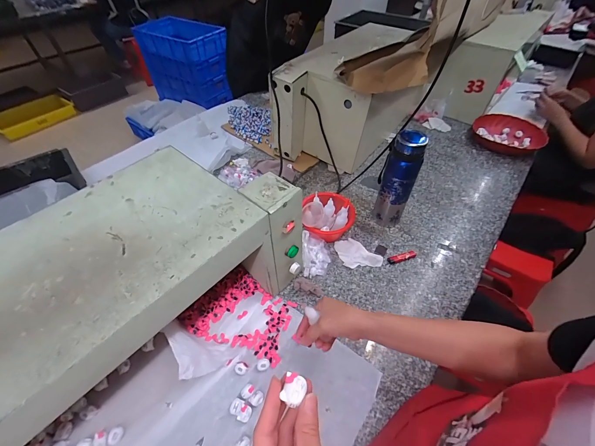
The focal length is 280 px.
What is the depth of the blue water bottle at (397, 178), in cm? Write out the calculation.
Edge pixels: (415, 129), (379, 225)
Physical span across the line of sight: about 26.7 cm
Apparent span = sqrt((415 - 379)^2 + (225 - 129)^2) = 103 px
Distance from the camera = focal length * physical span / apparent span = 280 * 26.7 / 103 = 72.6 cm
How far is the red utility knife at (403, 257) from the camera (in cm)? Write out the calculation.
Edge pixels: (387, 261), (416, 253)
Physical span across the line of sight: about 7.8 cm
Apparent span = sqrt((416 - 387)^2 + (261 - 253)^2) = 30 px
Distance from the camera = focal length * physical span / apparent span = 280 * 7.8 / 30 = 72.8 cm
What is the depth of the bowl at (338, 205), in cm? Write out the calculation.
Edge pixels: (303, 218), (355, 218)
Physical span across the line of sight: about 14.5 cm
Apparent span = 355 - 303 = 52 px
Distance from the camera = focal length * physical span / apparent span = 280 * 14.5 / 52 = 78.1 cm
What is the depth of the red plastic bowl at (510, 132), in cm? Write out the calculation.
Edge pixels: (471, 125), (547, 142)
Physical span across the line of sight: about 29.2 cm
Apparent span = sqrt((547 - 471)^2 + (142 - 125)^2) = 78 px
Distance from the camera = focal length * physical span / apparent span = 280 * 29.2 / 78 = 104.8 cm
